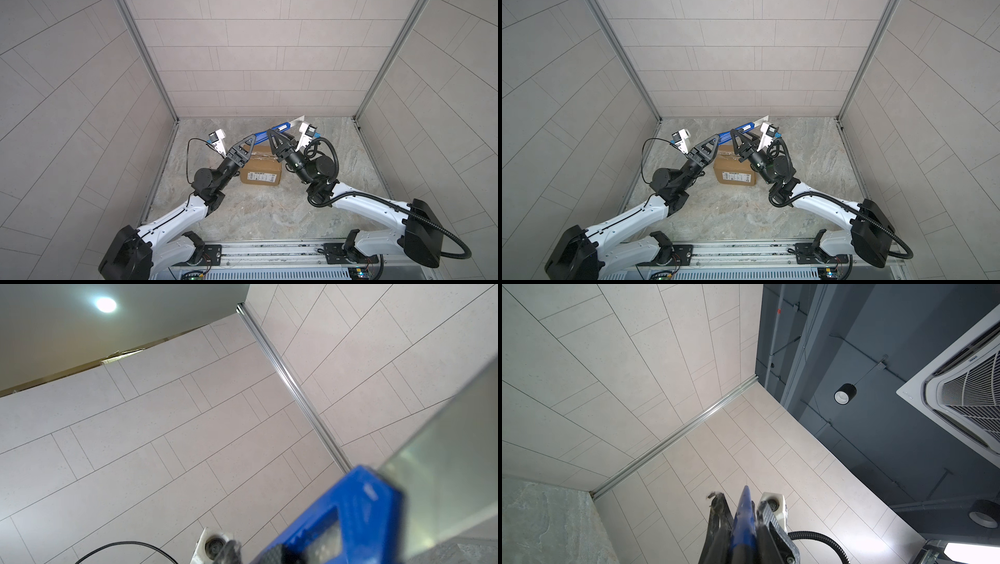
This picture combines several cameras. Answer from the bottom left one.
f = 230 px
Prompt: How much do the fingers need to go left or right to get in line with the knife at pixel 345,530? Give it in cm. Positive means left.
Response: -1.5

Prompt: Please tell me if, in the camera image, the end effector must shift up or down to be aimed at the knife at pixel 345,530.
Response: up

